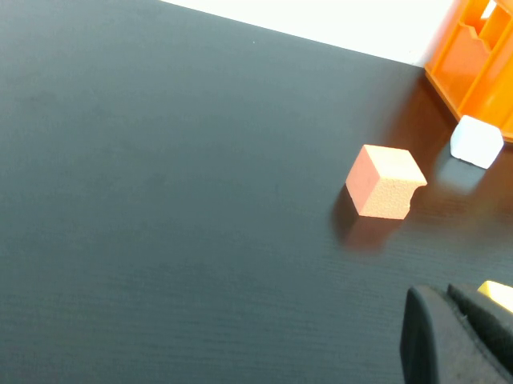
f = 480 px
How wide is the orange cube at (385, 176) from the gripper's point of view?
~54 mm

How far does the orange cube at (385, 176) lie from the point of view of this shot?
~332 mm

